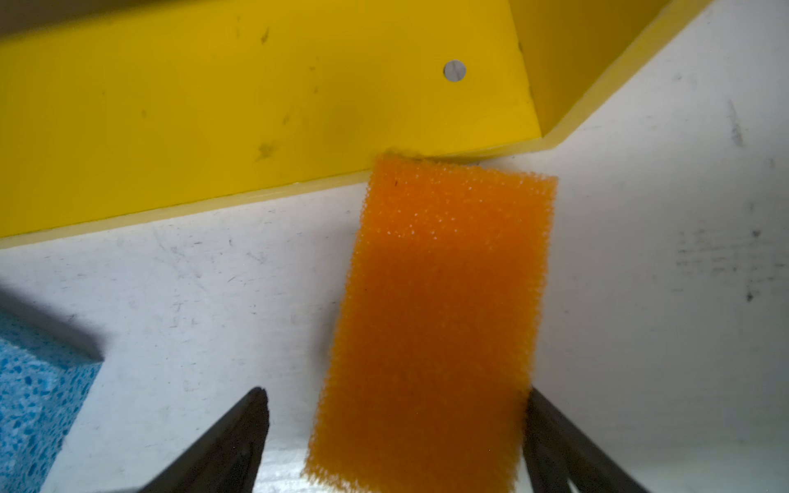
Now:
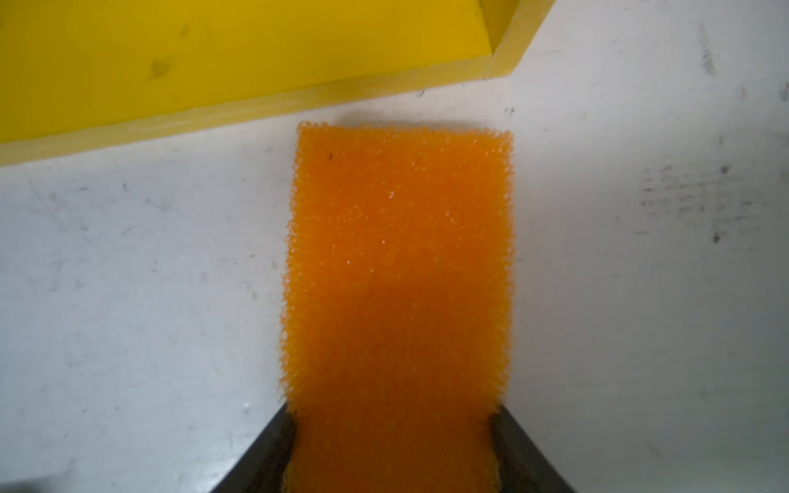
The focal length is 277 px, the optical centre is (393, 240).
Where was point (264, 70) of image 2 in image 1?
[349, 151]
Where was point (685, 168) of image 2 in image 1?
[718, 232]
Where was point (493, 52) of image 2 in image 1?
[544, 135]
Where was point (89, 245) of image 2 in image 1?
[202, 290]
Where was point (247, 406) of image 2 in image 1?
hidden
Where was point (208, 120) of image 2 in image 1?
[300, 189]
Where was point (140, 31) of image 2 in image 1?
[251, 119]
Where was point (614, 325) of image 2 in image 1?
[654, 374]
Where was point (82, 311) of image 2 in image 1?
[196, 345]
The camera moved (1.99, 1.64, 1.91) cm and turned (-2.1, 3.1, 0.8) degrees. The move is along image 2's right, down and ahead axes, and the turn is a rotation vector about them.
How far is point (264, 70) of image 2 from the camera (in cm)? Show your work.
Match in image 1: (349, 151)
Lens distortion: small, but non-square pixels can throw off triangulation
Depth by eye ≈ 9.8 cm
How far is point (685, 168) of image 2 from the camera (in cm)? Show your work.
Match in image 1: (718, 232)
Lens distortion: small
Without the rotation = (718, 232) rotated by (2.1, -3.1, -0.8) degrees = (685, 218)
Disparity in y = 218 − 168 = 50 px
Pixels from centre = 218 − 240 = -22 px
Depth = (focal length × move down − pixels from centre × move ahead) ÷ disparity = (277 × 1.64 − (-22) × 1.91) ÷ 50 = (454.28 − (-42.02)) ÷ 50 = 496.3 ÷ 50 = 9.9 cm
